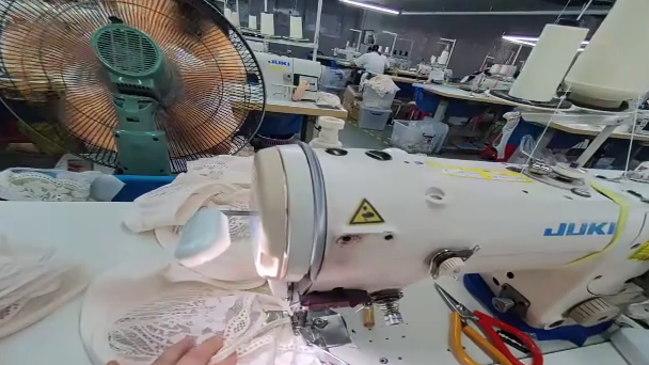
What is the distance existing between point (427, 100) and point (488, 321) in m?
3.92

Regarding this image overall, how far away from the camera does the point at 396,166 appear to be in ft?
0.70

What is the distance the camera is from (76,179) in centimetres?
63.2

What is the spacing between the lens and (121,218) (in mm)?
483

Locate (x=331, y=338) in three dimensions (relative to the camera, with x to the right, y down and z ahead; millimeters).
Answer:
(6, 210, 311)

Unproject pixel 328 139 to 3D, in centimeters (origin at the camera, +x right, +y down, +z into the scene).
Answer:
(0.3, -3.4, 22.8)

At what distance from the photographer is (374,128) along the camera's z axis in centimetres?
456.9

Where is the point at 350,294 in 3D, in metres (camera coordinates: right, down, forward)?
(0.019, 0.106, 0.227)

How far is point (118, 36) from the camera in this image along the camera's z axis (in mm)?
640

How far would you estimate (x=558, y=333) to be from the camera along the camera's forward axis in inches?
12.81

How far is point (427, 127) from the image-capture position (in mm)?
3678

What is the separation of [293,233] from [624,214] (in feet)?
0.82

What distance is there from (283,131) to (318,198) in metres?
2.02

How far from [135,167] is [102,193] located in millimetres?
99

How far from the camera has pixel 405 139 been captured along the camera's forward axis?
3591 mm

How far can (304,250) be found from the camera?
0.589 feet
